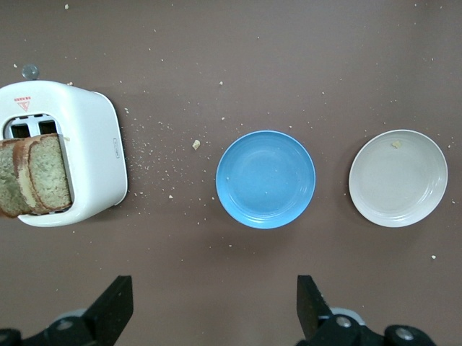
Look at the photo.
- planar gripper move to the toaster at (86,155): Left: 8.5 inches; up: 2.8 inches.
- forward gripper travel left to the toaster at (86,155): 10.7 inches.
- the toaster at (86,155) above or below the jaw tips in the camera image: Above.
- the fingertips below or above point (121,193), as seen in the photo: Below.
